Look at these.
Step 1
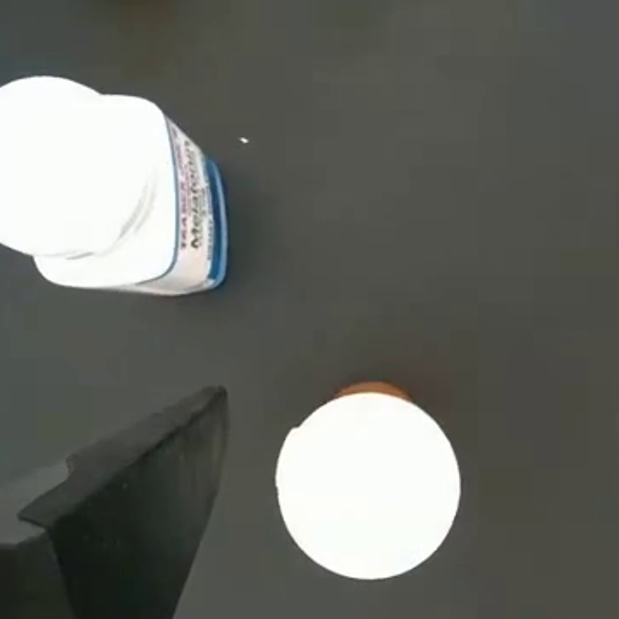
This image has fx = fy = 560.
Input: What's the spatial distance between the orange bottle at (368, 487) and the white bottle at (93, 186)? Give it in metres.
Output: 0.092m.
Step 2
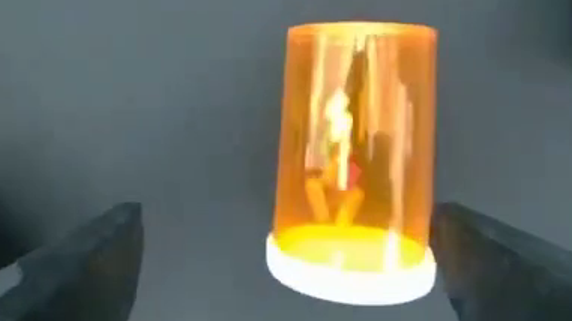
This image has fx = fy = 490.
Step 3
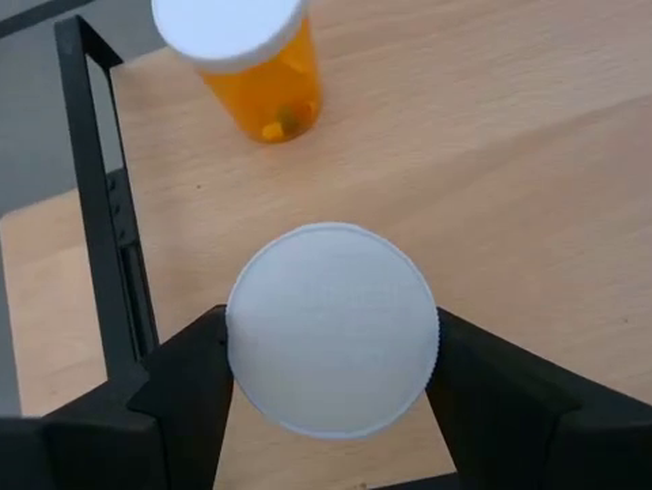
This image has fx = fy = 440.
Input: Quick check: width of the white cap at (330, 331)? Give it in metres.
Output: 0.044m.
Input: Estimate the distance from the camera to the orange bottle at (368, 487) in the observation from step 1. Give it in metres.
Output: 0.134m.
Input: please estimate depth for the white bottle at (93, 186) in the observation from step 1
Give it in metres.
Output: 0.118m.
